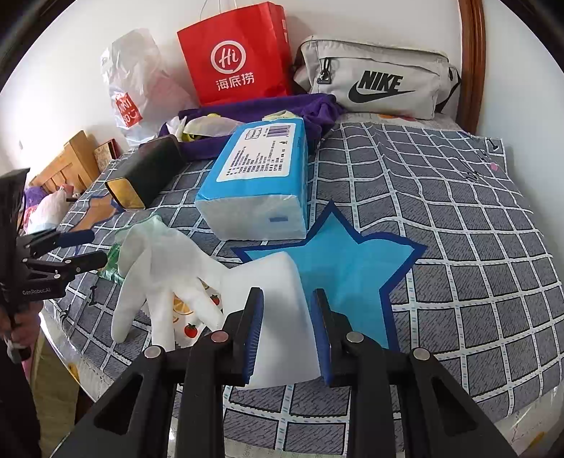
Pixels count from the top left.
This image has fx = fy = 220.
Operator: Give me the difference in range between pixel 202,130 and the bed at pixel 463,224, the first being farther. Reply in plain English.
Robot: Roughly 0.204 m.
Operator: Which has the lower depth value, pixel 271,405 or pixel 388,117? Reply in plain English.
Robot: That would be pixel 271,405.
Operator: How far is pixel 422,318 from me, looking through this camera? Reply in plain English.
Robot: It's 0.127 m away.
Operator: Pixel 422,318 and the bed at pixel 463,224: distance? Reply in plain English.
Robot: Around 0.124 m, point to point.
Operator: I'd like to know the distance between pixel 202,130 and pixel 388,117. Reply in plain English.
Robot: I'd say 0.373 m.
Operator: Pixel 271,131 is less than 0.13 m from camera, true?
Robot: nope
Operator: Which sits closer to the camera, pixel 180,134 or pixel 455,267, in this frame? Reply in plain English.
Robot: Going with pixel 455,267.
